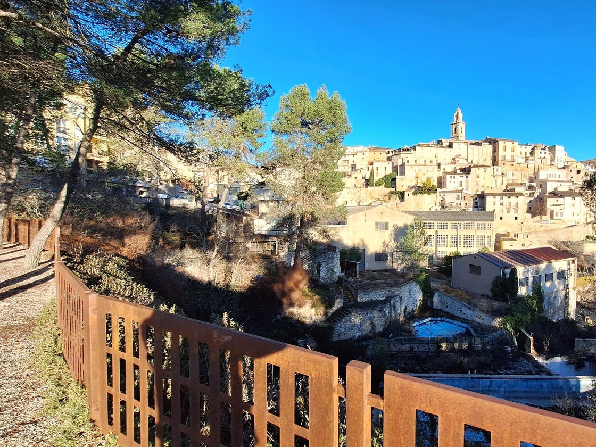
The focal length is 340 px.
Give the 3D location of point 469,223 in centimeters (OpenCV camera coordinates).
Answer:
(1726, -3, 3394)

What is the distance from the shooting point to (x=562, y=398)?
13.0m

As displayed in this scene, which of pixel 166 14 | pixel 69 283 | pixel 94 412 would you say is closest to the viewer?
pixel 94 412

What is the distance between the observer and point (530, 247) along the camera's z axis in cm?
3767

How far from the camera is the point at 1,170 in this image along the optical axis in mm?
10966

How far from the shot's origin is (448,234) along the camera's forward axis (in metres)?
33.7

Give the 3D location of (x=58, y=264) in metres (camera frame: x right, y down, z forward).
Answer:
(-2.98, 0.51, 4.25)

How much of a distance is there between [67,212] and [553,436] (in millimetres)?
15475

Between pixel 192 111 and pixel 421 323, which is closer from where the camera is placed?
pixel 192 111

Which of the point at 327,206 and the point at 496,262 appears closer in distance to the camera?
the point at 327,206

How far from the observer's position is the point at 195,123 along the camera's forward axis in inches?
330

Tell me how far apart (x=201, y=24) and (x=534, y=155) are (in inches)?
3452

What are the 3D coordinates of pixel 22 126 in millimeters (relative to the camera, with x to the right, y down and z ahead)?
(-7772, -2729, 9663)

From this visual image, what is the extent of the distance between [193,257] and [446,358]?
480 inches

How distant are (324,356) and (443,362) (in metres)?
15.9

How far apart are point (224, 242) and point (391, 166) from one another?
61.3m

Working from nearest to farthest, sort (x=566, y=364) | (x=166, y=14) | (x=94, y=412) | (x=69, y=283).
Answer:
(x=94, y=412) < (x=69, y=283) < (x=166, y=14) < (x=566, y=364)

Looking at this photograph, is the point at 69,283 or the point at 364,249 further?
the point at 364,249

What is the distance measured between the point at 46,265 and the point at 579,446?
11.4m

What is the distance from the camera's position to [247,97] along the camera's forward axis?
28.4 feet

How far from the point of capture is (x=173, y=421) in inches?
89.5

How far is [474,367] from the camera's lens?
14.9 meters

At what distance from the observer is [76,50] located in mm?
6444
